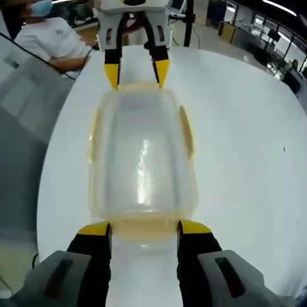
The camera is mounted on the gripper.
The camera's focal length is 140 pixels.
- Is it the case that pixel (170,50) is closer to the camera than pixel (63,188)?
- No
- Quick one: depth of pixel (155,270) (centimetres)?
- 14.8 cm
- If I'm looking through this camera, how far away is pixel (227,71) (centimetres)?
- 37.5 cm
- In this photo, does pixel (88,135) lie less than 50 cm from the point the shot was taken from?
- Yes
